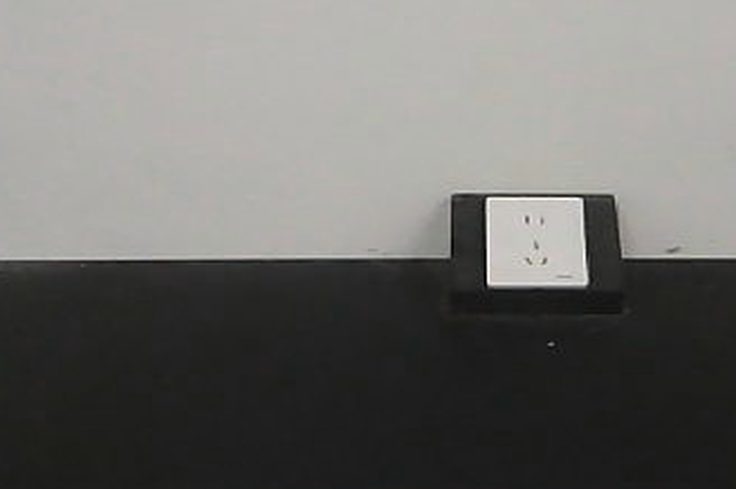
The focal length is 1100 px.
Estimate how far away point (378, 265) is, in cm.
100.9
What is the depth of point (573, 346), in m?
0.895
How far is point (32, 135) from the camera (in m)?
0.961
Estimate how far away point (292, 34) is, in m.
0.918
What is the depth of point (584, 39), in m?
0.926
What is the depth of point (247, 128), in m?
0.957
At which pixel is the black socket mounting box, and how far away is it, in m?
(470, 290), 0.925 m
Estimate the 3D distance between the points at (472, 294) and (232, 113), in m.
0.258
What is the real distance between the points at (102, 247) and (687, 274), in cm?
53.4
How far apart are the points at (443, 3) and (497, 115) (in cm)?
11.2
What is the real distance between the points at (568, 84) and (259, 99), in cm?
26.5
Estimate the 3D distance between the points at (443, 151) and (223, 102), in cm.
19.4
